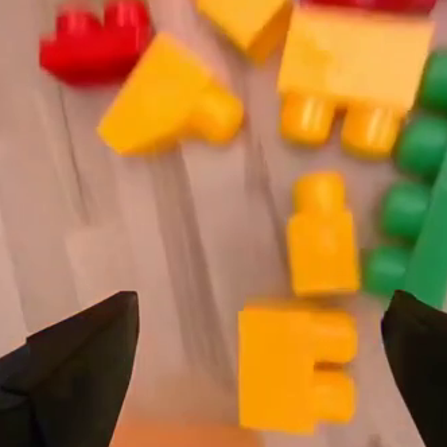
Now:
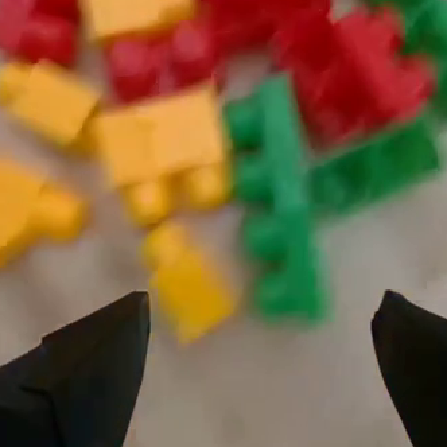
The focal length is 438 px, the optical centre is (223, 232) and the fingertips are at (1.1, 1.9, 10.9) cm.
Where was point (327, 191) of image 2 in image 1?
out of view
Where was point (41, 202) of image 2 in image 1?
[204, 98]
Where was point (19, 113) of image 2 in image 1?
[206, 1]
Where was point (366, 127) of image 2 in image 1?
out of view
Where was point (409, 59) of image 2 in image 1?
out of view
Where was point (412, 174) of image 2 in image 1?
out of view
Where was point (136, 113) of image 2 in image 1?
[324, 26]
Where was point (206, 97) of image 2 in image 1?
[412, 30]
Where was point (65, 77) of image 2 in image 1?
out of view
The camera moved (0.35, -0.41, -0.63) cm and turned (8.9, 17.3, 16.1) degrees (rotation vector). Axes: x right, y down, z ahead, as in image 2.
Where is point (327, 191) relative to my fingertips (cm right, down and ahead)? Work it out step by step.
Match in image 1: out of view, so can't triangulate
Depth by eye ≈ 22.9 cm
Right of the camera = (x - centre x) · depth / focal length = (327 - 223) · 22.9 / 438 = 5.4 cm
Down from the camera = (y - centre y) · depth / focal length = (191 - 232) · 22.9 / 438 = -2.1 cm
Offset = (right, down, depth) - fingertips = (5.4, -2.1, 22.9) - (1.1, 1.9, 10.9) = (4.3, -4.0, 12.0) cm
Between the fingers? no
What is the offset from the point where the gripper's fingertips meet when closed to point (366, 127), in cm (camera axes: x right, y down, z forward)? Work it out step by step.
Match in image 1: out of view, so can't triangulate
Depth by eye ≈ 23.3 cm
Right of the camera = (x - centre x) · depth / focal length = (366 - 223) · 23.3 / 438 = 7.6 cm
Down from the camera = (y - centre y) · depth / focal length = (127 - 232) · 23.3 / 438 = -5.6 cm
Offset = (right, down, depth) - fingertips = (7.6, -5.6, 23.3) - (1.1, 1.9, 10.9) = (6.5, -7.5, 12.4) cm
Between the fingers? no
